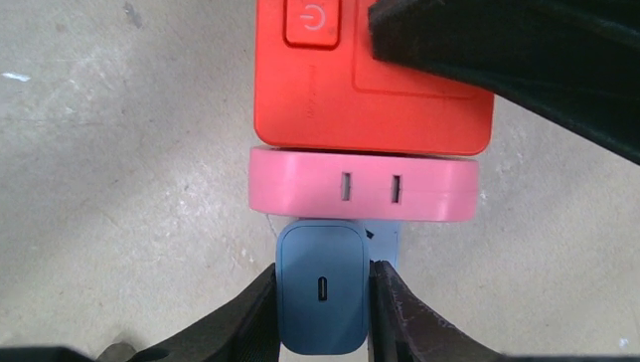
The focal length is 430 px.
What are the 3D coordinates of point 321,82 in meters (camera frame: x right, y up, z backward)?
(0.001, 0.024, -0.104)

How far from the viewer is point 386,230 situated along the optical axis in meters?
0.193

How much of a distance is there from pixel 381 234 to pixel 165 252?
9.8 cm

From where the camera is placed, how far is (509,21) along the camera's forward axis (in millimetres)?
73

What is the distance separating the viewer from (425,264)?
204 millimetres

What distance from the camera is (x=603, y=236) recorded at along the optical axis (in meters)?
0.206

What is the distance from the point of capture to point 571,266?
20.8 centimetres

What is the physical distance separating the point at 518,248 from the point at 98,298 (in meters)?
0.201

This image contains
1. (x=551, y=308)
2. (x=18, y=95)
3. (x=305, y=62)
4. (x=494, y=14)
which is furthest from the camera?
(x=551, y=308)

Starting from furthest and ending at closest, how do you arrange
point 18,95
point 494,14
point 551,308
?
point 551,308, point 18,95, point 494,14

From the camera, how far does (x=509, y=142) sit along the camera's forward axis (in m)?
0.196

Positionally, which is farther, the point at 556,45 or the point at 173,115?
the point at 173,115

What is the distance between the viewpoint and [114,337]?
20.4cm

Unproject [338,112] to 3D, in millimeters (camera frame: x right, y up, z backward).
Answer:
(5, 16, -104)

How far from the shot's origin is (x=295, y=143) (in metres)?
0.106

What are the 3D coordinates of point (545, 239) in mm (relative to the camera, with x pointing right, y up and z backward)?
(113, -29, -205)

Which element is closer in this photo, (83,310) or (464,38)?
(464,38)

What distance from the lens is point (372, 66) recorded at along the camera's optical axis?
103mm

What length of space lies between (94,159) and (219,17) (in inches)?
3.15

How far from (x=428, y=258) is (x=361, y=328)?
0.086 metres

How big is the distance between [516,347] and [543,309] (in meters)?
0.025

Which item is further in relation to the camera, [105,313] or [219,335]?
[105,313]

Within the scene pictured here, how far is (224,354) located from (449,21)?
0.238 ft
